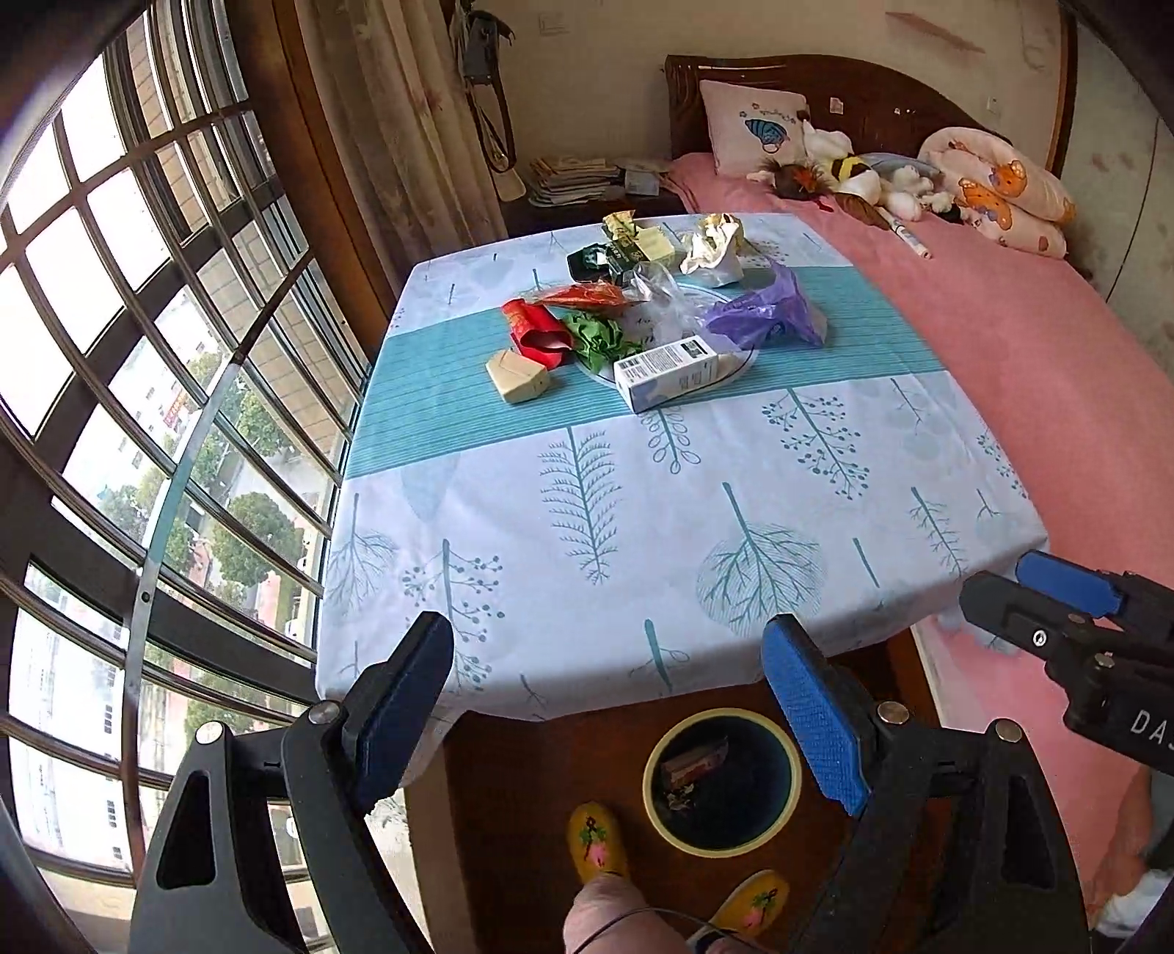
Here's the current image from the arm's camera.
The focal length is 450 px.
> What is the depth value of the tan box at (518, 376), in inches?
17 inches
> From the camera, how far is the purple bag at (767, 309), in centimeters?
41 centimeters
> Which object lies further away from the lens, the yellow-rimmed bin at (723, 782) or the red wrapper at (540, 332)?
the yellow-rimmed bin
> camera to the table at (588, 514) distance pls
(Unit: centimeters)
36 centimeters
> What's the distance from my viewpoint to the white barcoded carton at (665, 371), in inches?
15 inches
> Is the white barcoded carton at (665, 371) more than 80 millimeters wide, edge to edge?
no
